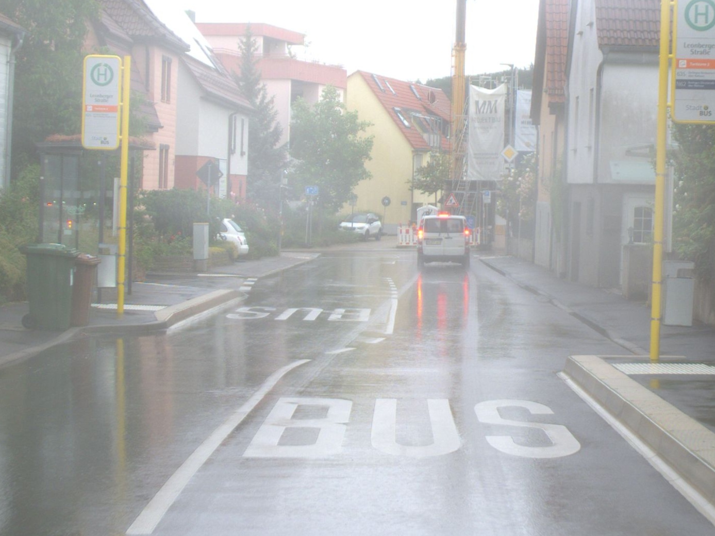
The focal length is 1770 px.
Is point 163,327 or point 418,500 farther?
point 163,327

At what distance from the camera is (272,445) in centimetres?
1212

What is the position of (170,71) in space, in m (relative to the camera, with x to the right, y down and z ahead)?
(-5.73, -6.02, 54.35)

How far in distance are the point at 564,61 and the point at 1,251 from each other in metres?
30.8

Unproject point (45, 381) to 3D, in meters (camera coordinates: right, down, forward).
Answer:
(-3.97, 1.43, 22.50)

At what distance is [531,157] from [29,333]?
54.4 meters

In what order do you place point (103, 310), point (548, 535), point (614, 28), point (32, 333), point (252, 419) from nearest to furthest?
point (548, 535) → point (252, 419) → point (32, 333) → point (103, 310) → point (614, 28)

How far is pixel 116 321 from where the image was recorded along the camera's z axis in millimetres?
23484

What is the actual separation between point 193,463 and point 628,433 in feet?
11.5

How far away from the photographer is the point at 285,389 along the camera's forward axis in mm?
16218

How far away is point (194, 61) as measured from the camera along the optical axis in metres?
58.5

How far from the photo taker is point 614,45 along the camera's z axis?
133 ft

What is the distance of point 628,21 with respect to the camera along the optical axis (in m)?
39.1

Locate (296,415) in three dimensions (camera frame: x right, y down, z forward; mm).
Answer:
(-491, 1176, 14186)

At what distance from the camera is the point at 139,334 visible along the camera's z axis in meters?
23.6

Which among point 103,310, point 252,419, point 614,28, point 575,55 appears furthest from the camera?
point 575,55

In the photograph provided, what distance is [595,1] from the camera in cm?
4471

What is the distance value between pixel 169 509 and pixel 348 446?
9.96 ft

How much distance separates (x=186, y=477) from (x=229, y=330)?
39.8 meters

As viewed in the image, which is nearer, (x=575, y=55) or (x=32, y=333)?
(x=32, y=333)

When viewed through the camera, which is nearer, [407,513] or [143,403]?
[407,513]

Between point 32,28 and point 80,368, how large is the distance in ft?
42.2

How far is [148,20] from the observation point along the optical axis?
5444 cm
